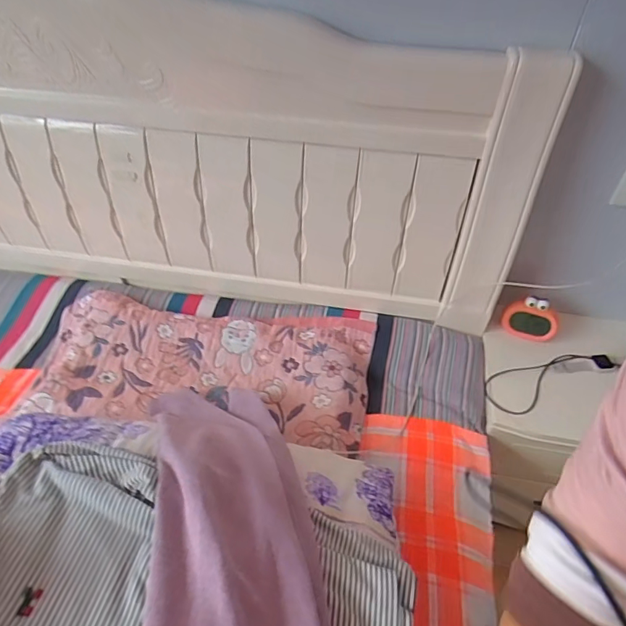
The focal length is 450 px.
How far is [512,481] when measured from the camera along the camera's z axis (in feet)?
3.399

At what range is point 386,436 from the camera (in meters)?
0.883

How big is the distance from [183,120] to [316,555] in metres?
0.713

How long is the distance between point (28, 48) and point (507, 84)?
790 millimetres

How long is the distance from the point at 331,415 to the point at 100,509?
1.407 ft

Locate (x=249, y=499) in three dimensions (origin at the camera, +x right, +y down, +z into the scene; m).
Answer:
(-0.080, 0.233, 0.562)

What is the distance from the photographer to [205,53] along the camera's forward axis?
701 mm

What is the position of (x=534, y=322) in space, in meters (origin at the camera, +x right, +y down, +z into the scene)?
(0.493, 0.021, 0.999)

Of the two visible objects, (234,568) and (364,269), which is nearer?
(234,568)

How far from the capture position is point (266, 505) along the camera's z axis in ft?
1.852

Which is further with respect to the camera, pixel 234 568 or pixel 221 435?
pixel 221 435

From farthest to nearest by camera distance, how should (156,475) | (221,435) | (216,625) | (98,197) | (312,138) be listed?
(98,197)
(312,138)
(221,435)
(156,475)
(216,625)

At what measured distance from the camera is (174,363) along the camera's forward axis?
0.935 metres

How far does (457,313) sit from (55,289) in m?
0.940

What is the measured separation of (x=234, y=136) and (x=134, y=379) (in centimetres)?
50.9

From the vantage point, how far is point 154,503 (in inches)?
21.39

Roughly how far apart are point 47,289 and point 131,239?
283mm

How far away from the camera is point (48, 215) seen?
97.5cm

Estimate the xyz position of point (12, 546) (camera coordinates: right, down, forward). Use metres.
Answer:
(-0.344, 0.268, 0.514)

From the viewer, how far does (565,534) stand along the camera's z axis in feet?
1.055

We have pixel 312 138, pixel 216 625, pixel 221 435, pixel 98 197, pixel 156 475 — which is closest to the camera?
pixel 216 625

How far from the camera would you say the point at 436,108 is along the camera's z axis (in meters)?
0.724

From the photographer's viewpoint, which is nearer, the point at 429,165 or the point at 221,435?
the point at 221,435
